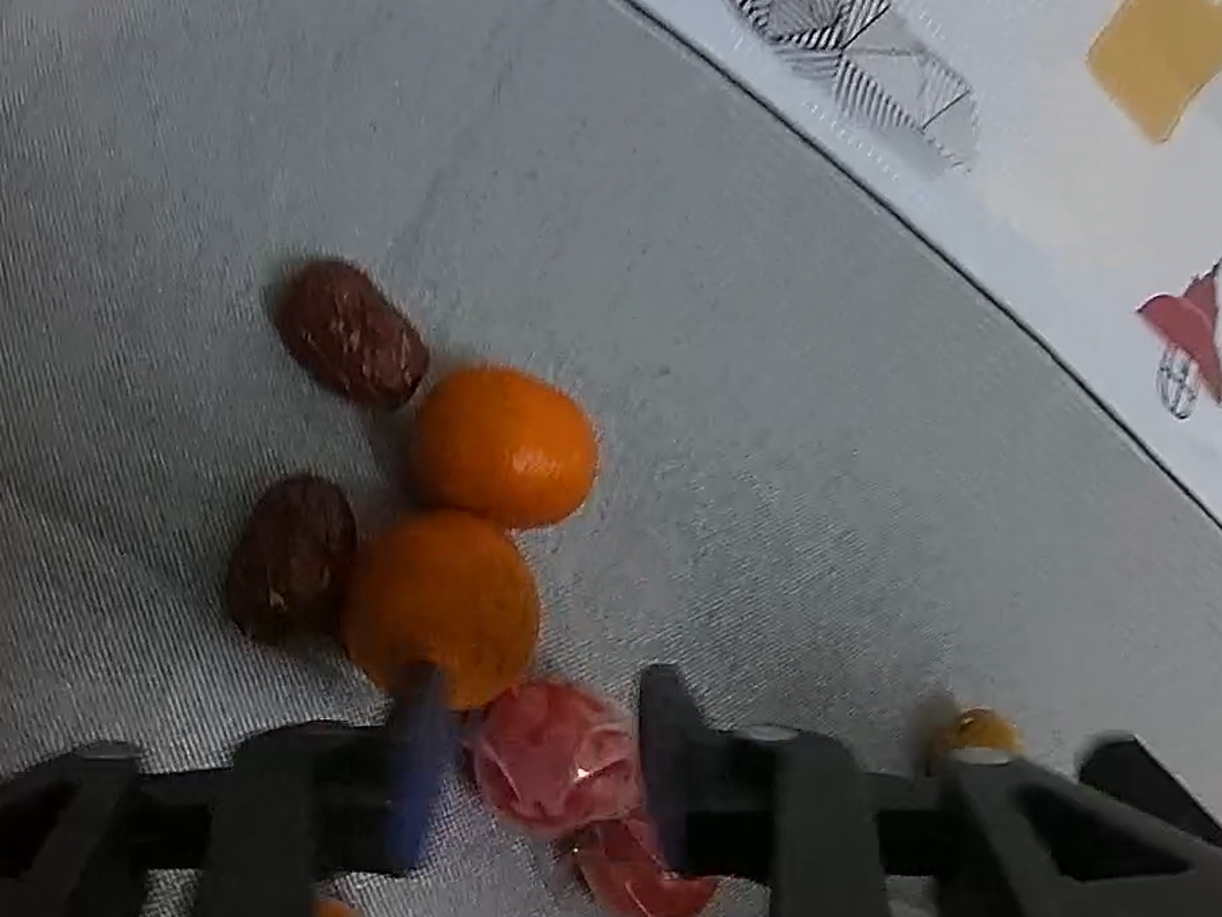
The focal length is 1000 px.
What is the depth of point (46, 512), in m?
0.170
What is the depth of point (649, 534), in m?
0.238
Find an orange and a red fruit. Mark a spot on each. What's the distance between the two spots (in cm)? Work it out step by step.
Orange: pixel (507, 447), depth ≈ 18.9 cm
Red fruit: pixel (551, 744), depth ≈ 18.6 cm
Gap across the image ≈ 5.8 cm
Depth gap = 18.9 - 18.6 = 0.3 cm
Total distance = sqrt(gap across the image^2 + depth gap^2) = sqrt(5.8^2 + 0.3^2) = 5.8 cm
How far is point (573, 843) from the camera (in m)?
0.206
